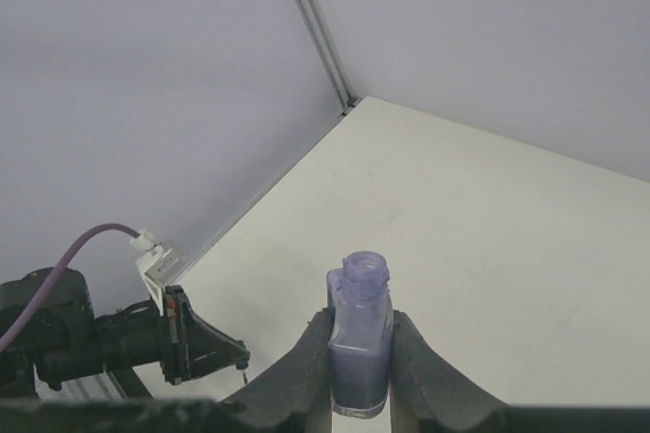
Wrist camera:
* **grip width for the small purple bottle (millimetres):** 16
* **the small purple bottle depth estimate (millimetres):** 114
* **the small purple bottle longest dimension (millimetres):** 46
